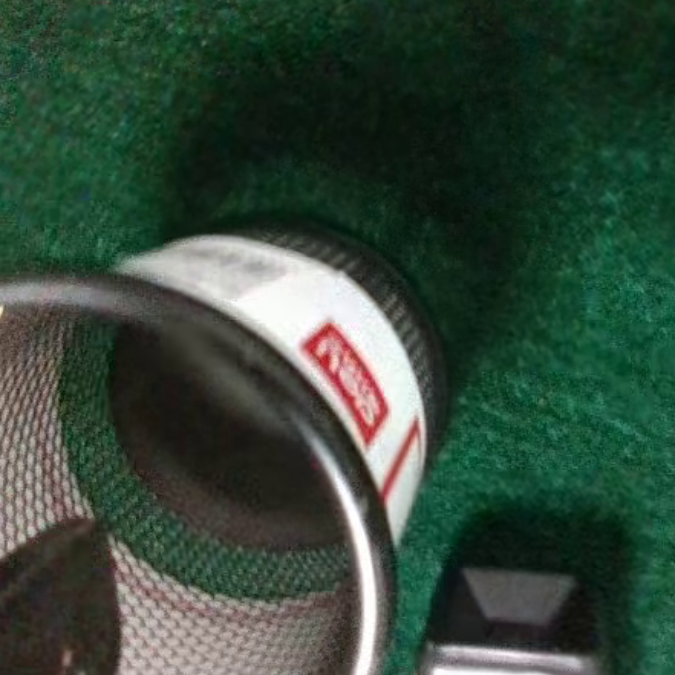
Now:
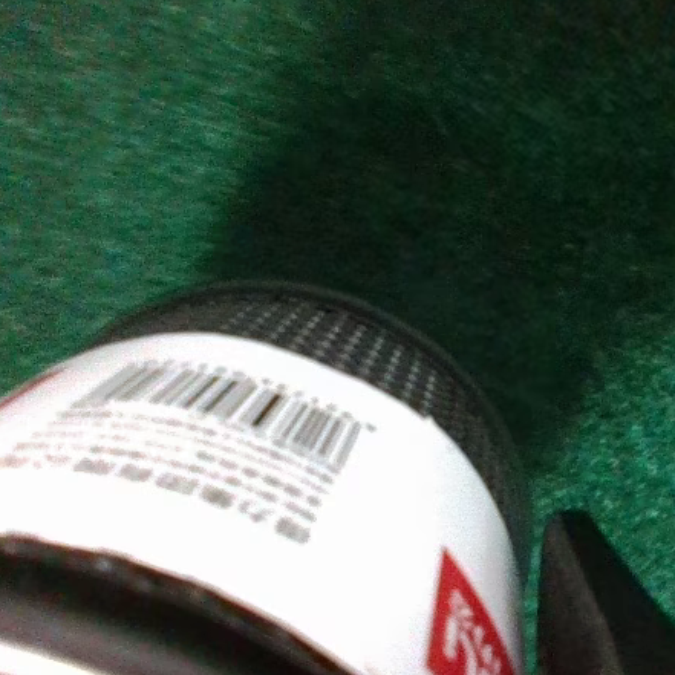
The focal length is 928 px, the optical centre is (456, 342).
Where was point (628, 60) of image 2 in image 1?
[425, 15]
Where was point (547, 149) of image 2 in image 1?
[365, 88]
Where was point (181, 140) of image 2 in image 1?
[57, 83]
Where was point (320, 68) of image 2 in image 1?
[175, 21]
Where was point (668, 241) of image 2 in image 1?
[465, 164]
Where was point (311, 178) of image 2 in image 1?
[170, 115]
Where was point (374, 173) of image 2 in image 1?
[223, 110]
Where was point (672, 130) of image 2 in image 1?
[463, 72]
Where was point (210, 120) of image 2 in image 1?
[82, 66]
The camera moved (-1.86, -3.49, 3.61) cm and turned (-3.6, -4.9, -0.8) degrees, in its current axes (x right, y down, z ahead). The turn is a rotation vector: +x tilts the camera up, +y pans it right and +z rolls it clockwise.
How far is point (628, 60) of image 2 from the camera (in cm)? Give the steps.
Match in image 1: (425, 15)
Lens distortion: small
With the camera's turn undone = (425, 15) rotated by (3.6, 4.9, 0.8) degrees = (510, -52)
Disparity in x = 510 − 628 = -118 px
Pixels from centre = 510 − 456 = 54 px
Depth = (focal length × move right − pixels from centre × move ahead) / disparity = (928 × (-1.86) − 54 × 3.61) / (-118) = (-1726.08 − 194.94) / (-118) = -1921.02 / (-118) = 16.3 cm
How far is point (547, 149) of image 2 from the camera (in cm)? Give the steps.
Match in image 1: (365, 88)
Lens distortion: small
With the camera's turn undone = (365, 88) rotated by (3.6, 4.9, 0.8) degrees = (448, 25)
Disparity in y = 25 − 149 = -124 px
Pixels from centre = 25 − 342 = -317 px
Depth = (focal length × move down − pixels from centre × move ahead) / disparity = (928 × (-3.49) − (-317) × 3.61) / (-124) = (-3238.72 − (-1144.37)) / (-124) = -2094.35 / (-124) = 16.9 cm
